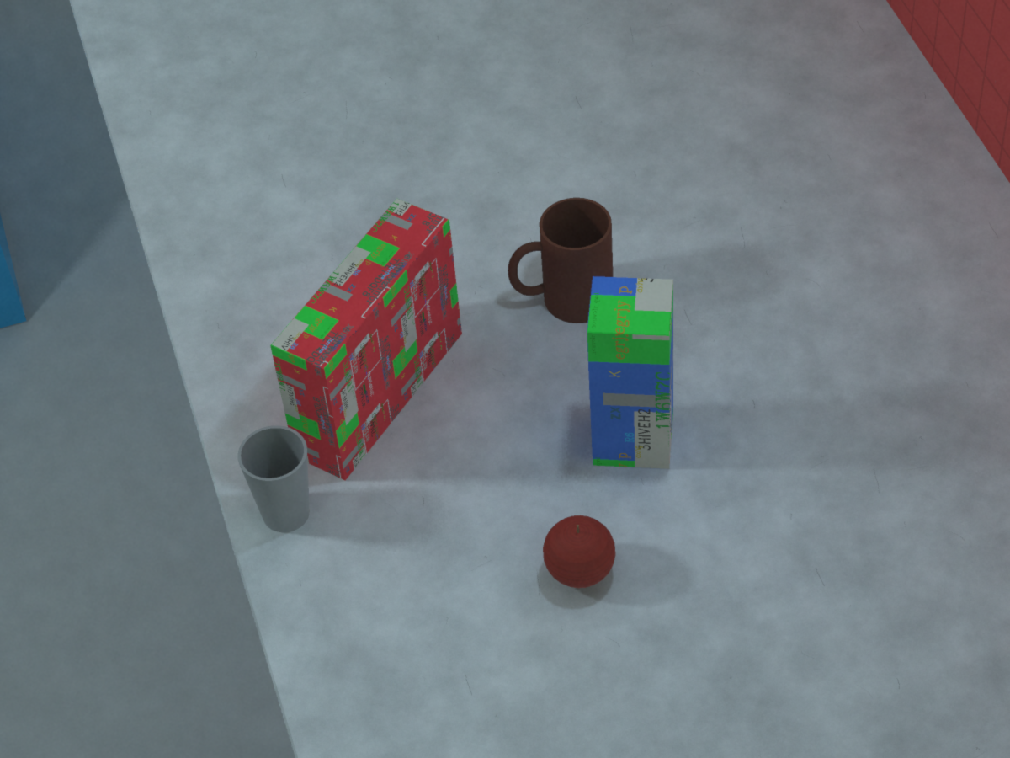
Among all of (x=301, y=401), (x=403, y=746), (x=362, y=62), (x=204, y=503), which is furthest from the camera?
(x=204, y=503)

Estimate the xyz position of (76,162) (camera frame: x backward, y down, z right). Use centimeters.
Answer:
(-353.3, -34.9, -69.1)

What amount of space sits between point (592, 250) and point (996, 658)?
56.1cm

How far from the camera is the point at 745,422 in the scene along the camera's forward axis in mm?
2173

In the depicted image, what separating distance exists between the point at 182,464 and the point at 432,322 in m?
1.02

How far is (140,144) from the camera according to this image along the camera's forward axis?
8.127 feet

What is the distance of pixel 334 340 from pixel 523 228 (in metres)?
0.38

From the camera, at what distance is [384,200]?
2.40 meters

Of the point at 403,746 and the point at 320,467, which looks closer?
the point at 403,746

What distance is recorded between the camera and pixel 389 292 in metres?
2.08

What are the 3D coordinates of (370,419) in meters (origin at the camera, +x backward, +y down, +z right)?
(-2.152, 0.039, -0.132)

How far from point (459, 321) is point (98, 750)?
928mm

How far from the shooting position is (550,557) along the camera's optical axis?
2027 mm

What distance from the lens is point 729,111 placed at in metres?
2.46

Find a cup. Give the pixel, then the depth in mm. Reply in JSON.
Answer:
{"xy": [277, 476], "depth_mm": 2125}

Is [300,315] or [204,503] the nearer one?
[300,315]

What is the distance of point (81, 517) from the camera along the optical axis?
3075 mm

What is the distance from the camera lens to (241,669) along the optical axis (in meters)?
2.90

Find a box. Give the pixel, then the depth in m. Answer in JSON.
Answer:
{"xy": [631, 371], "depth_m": 2.032}
